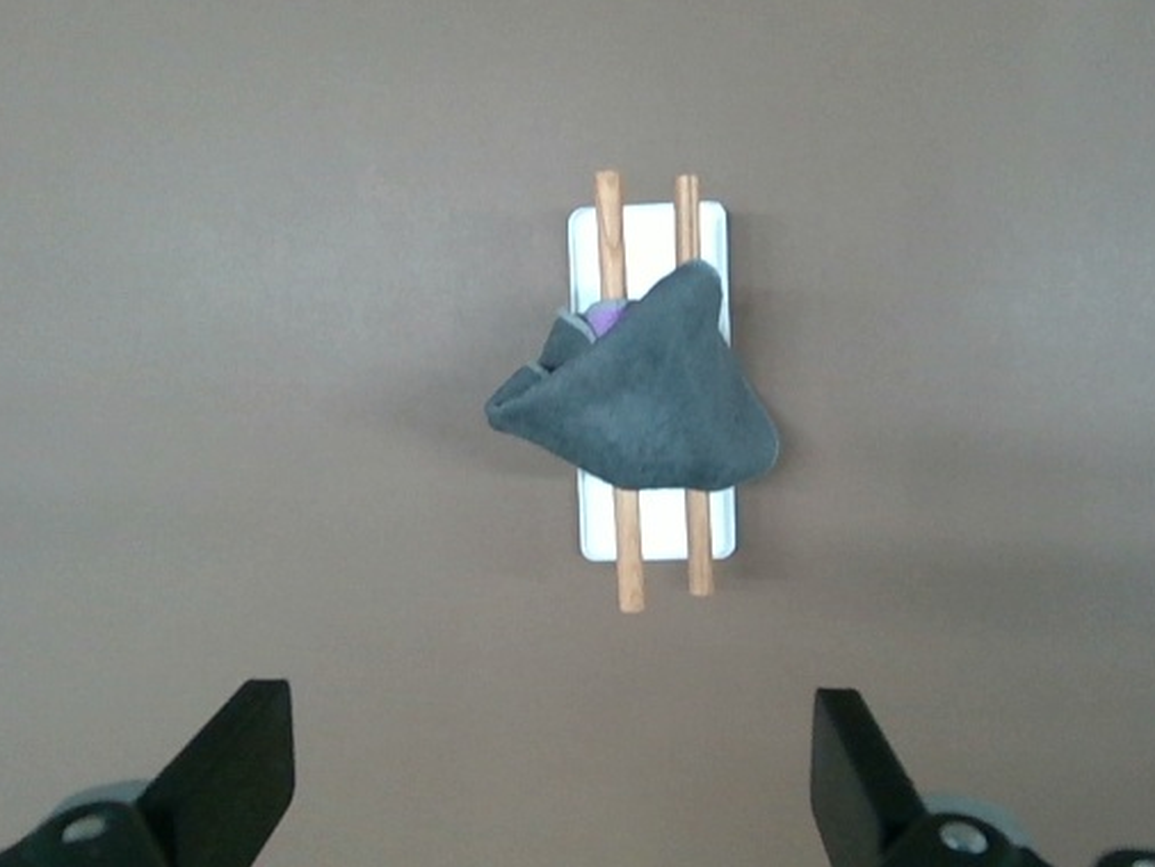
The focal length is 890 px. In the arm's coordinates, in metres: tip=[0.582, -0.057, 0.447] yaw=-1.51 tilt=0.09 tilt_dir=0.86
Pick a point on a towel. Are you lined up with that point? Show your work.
Towel: at (649, 407)
Going straight down, the gripper lands at: (632, 503)
Gap right in the picture ~ 0.010 m
Gap up in the picture ~ 0.053 m
Picture right, in the arm's axes = (cos(yaw), sin(yaw)) = (cos(-1.51), sin(-1.51)) = (0.061, -0.998)
Picture up, in the arm's axes = (-sin(yaw), cos(yaw)) = (0.998, 0.061)
Move = gap right * picture right + gap up * picture up = 0.010 * (0.061, -0.998) + 0.053 * (0.998, 0.061) = (0.054, -0.007) m
Target = tip + move = (0.582, -0.057) + (0.054, -0.007) = (0.636, -0.064) m
Length of the move = sqrt(0.054**2 + (-0.007)**2) = 0.054 m
Lined up (within 0.02 m)? 0.054 >= 0.02, so no
